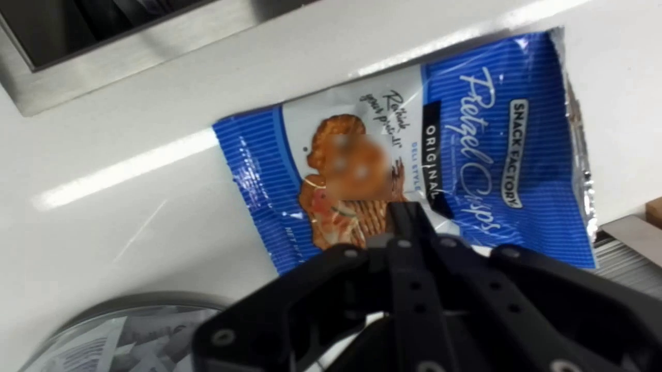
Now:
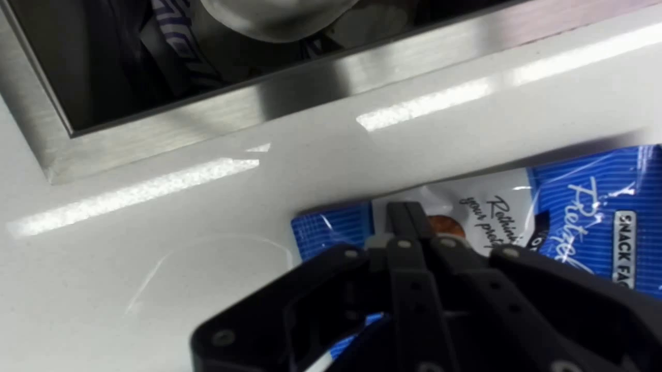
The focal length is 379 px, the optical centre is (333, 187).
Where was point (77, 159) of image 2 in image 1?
[41, 92]
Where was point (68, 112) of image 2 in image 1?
[27, 49]
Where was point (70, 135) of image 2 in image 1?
[32, 71]
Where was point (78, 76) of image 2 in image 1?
[31, 22]
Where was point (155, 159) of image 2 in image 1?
[105, 87]
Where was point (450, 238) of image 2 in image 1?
on the gripper
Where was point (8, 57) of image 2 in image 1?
out of view
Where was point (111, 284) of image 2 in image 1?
[89, 200]
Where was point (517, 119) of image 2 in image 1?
[414, 21]
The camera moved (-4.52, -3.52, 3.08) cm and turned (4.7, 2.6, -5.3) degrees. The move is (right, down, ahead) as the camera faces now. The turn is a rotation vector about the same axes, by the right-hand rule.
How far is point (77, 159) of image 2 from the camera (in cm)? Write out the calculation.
Same point in image 1: (41, 92)
Lens distortion: small
With the camera's turn undone = (41, 92) rotated by (-4.7, -2.6, 5.3) degrees = (28, 94)
Disparity in y = 94 - 159 = -65 px
Pixels from centre = 94 - 187 = -93 px
Depth = (focal length × move down - pixels from centre × move ahead) / disparity = (379 × (-3.52) - (-93) × 3.08) / (-65) = (-1334.08 - (-286.44)) / (-65) = -1047.64 / (-65) = 16.1 cm
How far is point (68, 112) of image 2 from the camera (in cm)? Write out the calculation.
Same point in image 1: (27, 49)
Lens distortion: small
With the camera's turn undone = (27, 49) rotated by (-4.7, -2.6, 5.3) degrees = (20, 50)
Disparity in y = 50 - 112 = -62 px
Pixels from centre = 50 - 187 = -137 px
Depth = (focal length × move down - pixels from centre × move ahead) / disparity = (379 × (-3.52) - (-137) × 3.08) / (-62) = (-1334.08 - (-421.96)) / (-62) = -912.12 / (-62) = 14.7 cm
